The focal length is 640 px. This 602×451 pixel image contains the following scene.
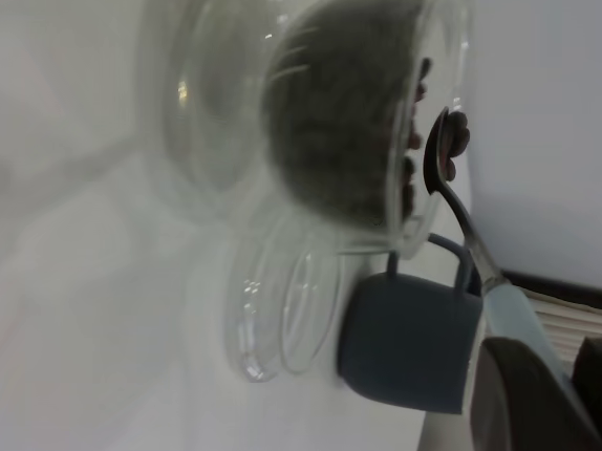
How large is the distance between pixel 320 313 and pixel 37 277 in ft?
0.787

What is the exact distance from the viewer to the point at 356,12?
202 mm

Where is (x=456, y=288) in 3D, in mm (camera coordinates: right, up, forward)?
(107, -44, 442)

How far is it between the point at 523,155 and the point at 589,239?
27.5 centimetres

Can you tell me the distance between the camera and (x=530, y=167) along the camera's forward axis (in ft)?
3.041

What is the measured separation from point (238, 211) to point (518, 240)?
38.10 inches

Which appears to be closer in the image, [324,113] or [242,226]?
[324,113]

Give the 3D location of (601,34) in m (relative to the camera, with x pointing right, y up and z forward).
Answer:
(0.312, 0.199, 0.679)

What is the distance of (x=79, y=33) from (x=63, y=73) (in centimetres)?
1.2

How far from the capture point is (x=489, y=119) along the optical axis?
0.850 m

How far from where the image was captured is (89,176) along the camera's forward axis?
0.610 ft

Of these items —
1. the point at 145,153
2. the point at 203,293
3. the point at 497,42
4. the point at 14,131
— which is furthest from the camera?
the point at 497,42

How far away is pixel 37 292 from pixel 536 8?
63.5cm

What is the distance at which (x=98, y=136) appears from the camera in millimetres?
186

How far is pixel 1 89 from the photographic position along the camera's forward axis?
0.501ft

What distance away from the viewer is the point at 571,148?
2.840 feet

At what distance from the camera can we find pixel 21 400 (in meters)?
0.176

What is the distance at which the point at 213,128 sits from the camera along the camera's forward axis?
24.1cm

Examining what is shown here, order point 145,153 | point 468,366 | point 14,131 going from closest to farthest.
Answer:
point 14,131 < point 145,153 < point 468,366

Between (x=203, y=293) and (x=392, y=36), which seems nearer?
(x=392, y=36)

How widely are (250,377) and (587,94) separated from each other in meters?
0.621

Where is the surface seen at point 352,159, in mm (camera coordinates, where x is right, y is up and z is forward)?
(16, 20, 195)
